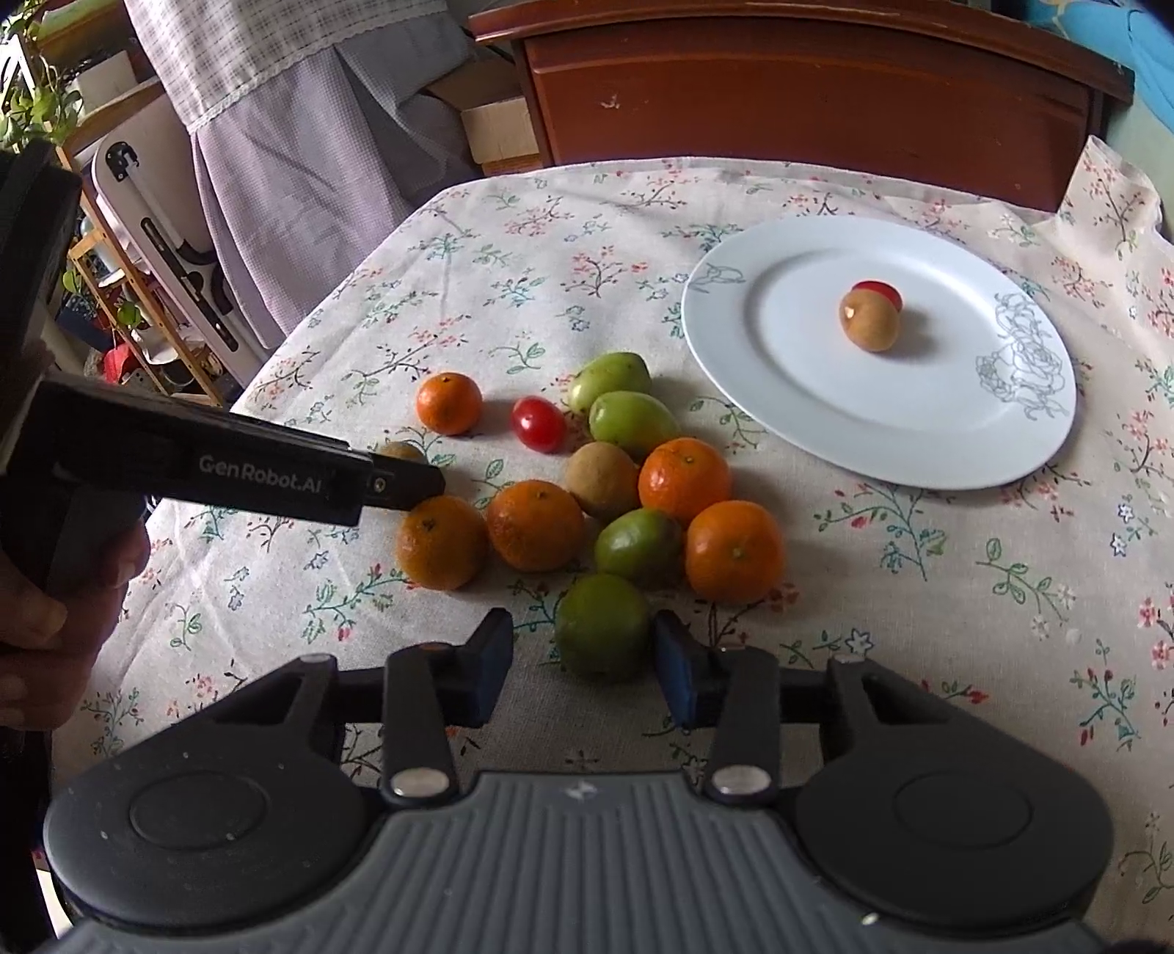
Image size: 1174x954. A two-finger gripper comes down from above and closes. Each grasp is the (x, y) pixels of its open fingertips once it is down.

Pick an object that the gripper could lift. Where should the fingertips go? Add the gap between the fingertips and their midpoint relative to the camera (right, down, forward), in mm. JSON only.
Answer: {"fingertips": [[811, 326], [922, 338]], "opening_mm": 56, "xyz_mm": [135, -76, 223]}

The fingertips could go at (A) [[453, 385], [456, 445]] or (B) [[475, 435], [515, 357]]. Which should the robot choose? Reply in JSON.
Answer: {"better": "A", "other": "slips"}

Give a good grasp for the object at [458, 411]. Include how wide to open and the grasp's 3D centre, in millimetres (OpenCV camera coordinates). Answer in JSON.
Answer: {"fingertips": [[403, 434], [508, 392]], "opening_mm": 53, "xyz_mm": [-57, -37, 243]}

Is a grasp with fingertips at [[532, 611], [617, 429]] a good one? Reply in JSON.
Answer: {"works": false, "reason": "blocked"}

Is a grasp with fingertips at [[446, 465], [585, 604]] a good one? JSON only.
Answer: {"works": false, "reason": "blocked"}

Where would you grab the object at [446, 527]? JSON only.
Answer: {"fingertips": [[481, 473], [490, 619]]}

